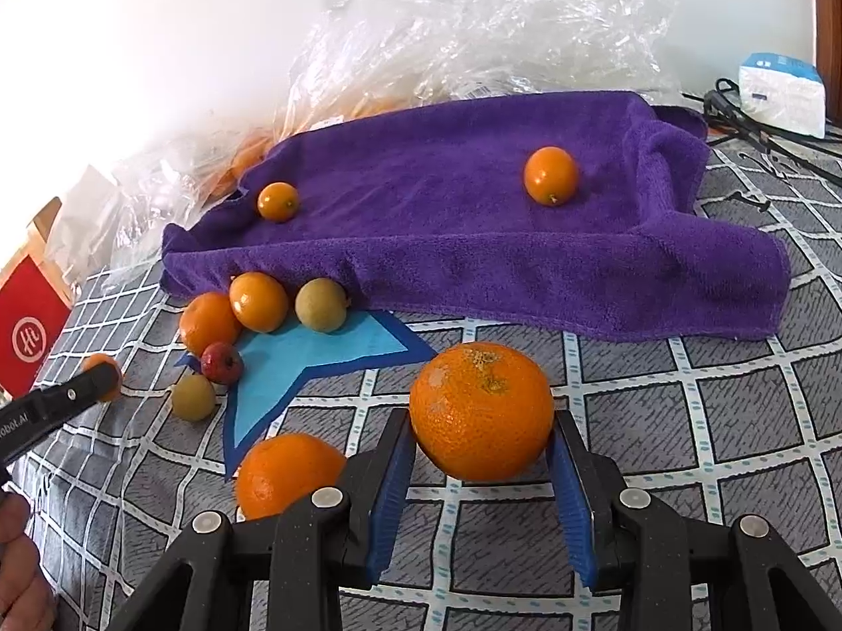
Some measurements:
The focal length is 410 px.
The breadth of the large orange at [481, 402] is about 38 mm.
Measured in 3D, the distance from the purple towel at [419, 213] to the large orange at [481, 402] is 179 mm.
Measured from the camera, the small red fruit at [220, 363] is 176 mm away.
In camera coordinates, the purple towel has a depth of 251 mm.
